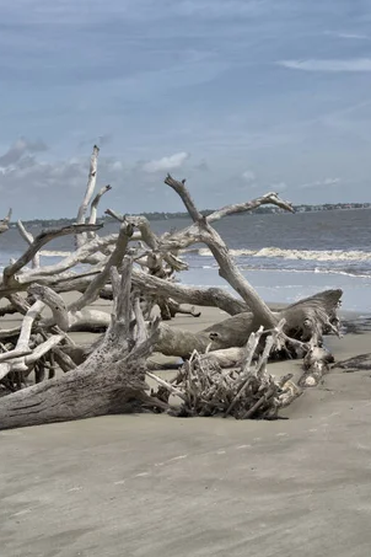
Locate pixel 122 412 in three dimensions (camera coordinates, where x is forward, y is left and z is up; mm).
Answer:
(6336, 519, -1097)

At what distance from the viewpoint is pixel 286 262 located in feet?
98.9

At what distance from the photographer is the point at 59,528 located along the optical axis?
11.5 ft

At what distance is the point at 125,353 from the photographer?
6164mm

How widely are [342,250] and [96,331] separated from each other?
2605 cm

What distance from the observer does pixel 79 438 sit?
5.30 meters

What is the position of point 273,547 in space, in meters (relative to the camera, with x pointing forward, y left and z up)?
(3.11, -0.35, -1.08)

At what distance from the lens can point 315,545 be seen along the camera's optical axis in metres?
3.10

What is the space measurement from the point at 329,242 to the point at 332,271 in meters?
20.2

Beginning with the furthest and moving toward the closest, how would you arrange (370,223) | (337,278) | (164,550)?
(370,223), (337,278), (164,550)

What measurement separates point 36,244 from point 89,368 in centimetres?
288

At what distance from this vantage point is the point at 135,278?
33.1ft

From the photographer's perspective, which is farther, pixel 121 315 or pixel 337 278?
pixel 337 278

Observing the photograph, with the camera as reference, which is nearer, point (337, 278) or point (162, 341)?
point (162, 341)

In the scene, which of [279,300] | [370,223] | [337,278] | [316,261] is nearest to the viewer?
[279,300]

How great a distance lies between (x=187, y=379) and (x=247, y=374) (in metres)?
0.54

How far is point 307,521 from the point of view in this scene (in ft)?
11.0

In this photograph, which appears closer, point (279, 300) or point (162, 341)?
point (162, 341)

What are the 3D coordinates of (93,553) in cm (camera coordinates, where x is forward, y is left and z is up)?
(319, 38, -113)

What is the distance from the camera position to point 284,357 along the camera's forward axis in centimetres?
978

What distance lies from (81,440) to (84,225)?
281cm

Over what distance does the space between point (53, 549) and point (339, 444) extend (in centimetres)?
217

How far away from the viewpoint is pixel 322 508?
11.5 ft
